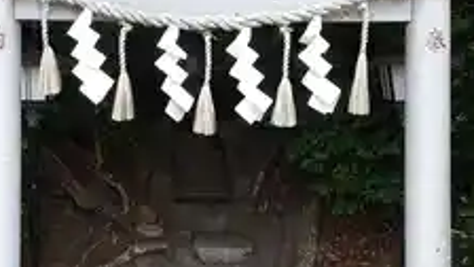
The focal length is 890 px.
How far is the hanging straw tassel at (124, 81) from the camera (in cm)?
349.8
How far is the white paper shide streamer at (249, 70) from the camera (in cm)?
348.8
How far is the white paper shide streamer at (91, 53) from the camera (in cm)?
351.8
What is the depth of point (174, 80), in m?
3.510
